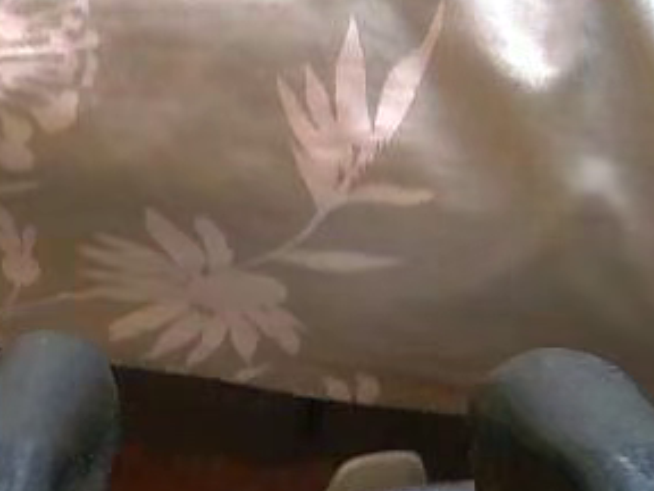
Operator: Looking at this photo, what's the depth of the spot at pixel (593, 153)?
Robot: 0.278 metres.
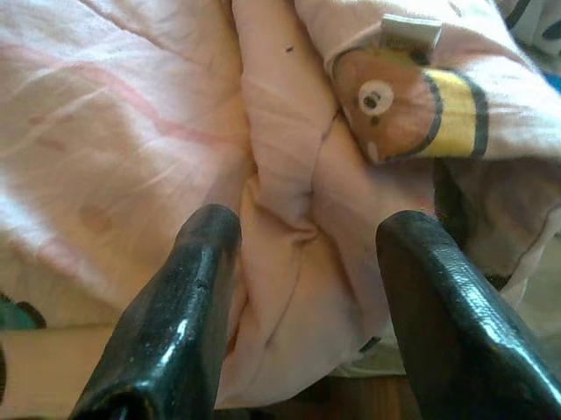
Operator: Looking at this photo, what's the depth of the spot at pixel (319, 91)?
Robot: 0.137 metres.
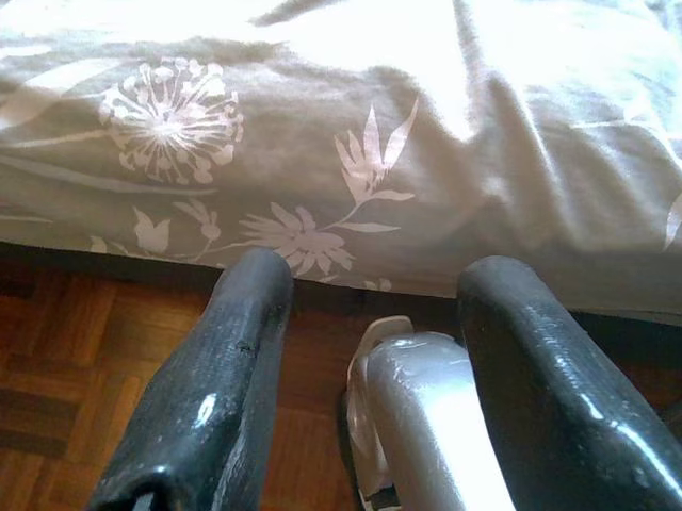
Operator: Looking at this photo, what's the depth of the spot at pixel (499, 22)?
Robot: 0.255 metres.
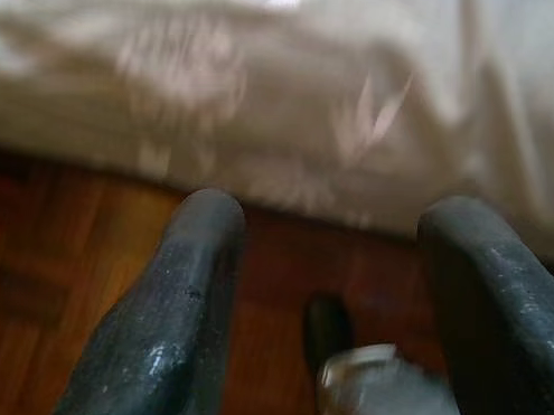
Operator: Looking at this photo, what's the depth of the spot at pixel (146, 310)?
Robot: 0.063 metres.
